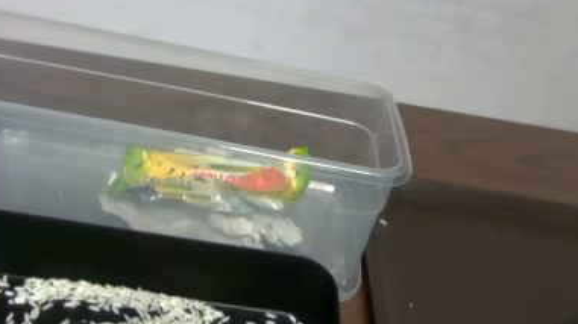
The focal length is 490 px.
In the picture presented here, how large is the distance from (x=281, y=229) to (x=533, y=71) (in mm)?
467

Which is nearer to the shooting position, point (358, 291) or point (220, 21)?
point (358, 291)

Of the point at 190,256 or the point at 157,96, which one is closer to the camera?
the point at 190,256

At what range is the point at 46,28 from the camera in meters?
0.377

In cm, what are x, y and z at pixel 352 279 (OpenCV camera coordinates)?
(4.4, 8.0, 33.1)

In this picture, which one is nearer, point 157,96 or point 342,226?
point 342,226

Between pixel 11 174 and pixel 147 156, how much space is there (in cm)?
8.3

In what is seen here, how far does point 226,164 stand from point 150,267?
79 millimetres

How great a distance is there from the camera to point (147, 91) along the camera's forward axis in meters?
0.393

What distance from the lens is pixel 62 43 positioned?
0.379 meters

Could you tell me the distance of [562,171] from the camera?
0.552 metres

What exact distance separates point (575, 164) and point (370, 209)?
421mm

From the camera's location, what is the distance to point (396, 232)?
40.0 centimetres

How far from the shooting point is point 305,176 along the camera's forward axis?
280mm

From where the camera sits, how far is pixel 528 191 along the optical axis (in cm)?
49.9

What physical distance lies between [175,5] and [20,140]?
327 millimetres

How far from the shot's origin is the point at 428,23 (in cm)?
58.0

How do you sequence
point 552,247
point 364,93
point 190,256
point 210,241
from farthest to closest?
point 552,247
point 364,93
point 210,241
point 190,256

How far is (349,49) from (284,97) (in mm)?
238

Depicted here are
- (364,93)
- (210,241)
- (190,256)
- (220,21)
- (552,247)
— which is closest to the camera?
(190,256)

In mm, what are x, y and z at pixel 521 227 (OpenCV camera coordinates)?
(213, 60, 436)

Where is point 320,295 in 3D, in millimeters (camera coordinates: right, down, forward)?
(19, 79, 289)

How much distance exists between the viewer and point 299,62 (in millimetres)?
602
